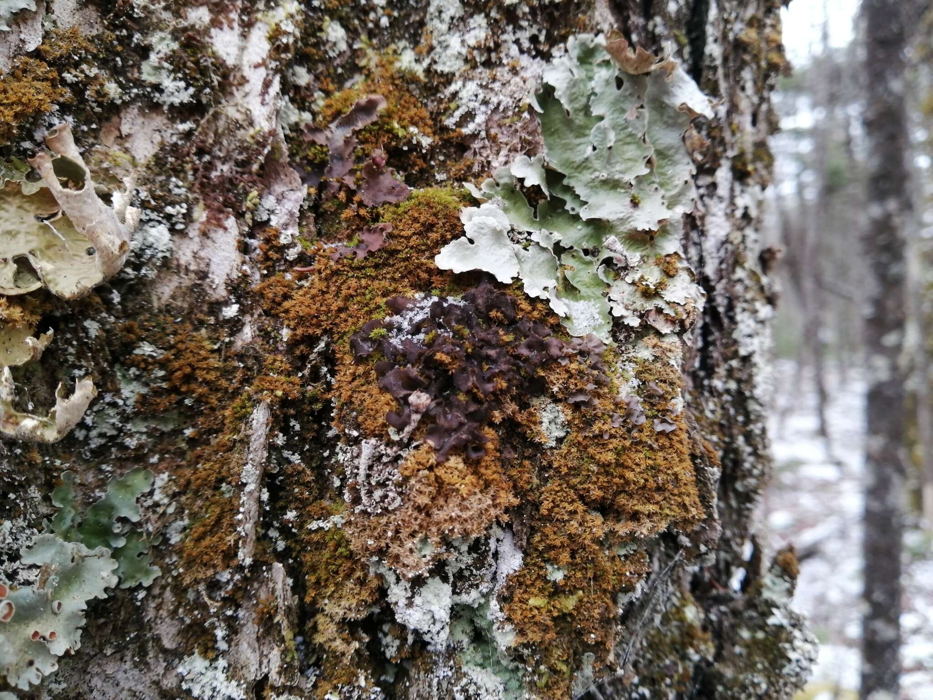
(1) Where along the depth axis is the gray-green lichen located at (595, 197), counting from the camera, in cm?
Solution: ~15.5cm
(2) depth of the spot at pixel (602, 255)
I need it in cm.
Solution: ~15.4cm
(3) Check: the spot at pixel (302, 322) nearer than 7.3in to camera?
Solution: yes
